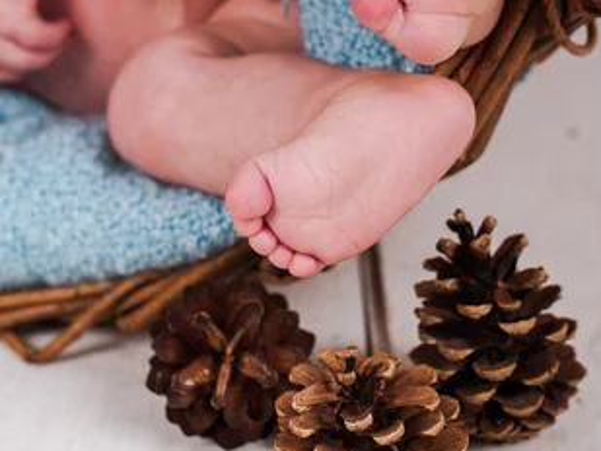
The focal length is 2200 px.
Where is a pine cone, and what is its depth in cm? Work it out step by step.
Pixel: (494, 335)
Endpoints: (454, 216), (531, 436)
Size in the image = √((531 − 454)² + (436 − 216)²) = 233 px
Actual size ≈ 6.5 cm
Depth = focal length × actual size / size in the image = 2200 × 6.5 / 233 = 61.4 cm
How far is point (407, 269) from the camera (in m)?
0.709
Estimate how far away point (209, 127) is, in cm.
65.6
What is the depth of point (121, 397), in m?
0.644
